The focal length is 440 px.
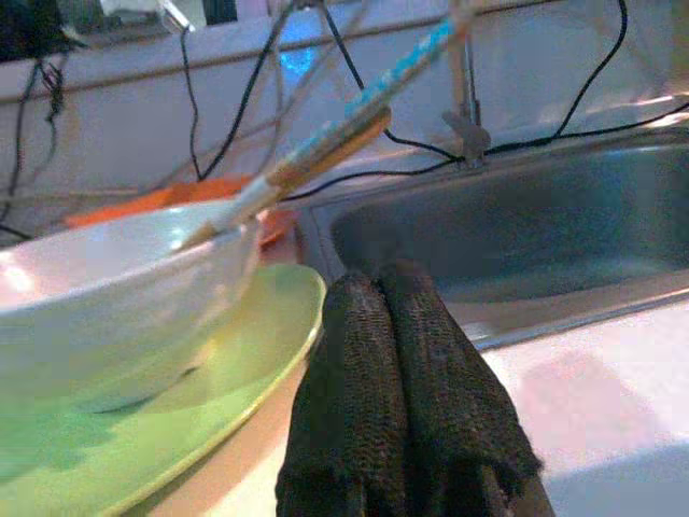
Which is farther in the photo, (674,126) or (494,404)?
(674,126)

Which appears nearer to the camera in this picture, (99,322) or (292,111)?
(99,322)

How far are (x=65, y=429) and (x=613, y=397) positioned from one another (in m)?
0.204

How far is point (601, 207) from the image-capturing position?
0.568 m

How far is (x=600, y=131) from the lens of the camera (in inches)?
25.25

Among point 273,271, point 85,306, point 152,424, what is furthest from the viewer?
point 273,271

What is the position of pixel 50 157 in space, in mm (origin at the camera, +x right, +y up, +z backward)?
(-382, 129, -552)

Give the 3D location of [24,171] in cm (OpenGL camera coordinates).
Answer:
(-41.6, 11.2, -55.3)

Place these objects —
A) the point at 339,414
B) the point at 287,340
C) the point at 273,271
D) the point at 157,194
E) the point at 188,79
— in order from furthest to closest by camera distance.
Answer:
1. the point at 188,79
2. the point at 157,194
3. the point at 273,271
4. the point at 287,340
5. the point at 339,414

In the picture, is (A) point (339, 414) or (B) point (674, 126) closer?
(A) point (339, 414)

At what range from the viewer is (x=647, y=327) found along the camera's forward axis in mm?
181

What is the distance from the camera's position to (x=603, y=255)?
581mm

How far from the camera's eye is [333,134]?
0.149 m

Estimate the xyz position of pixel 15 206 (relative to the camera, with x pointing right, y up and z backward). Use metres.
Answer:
(-0.435, 0.069, -0.563)

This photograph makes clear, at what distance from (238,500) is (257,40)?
53.4cm

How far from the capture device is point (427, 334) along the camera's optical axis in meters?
0.070

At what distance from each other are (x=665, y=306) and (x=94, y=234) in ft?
0.972

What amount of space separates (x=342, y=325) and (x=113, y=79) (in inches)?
23.19

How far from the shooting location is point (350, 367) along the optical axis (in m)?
0.065

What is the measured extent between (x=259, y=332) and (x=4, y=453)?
0.105 m

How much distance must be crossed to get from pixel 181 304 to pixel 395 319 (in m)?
0.104

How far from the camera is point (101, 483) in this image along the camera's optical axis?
0.139 metres

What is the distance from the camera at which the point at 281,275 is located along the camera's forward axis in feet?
0.869
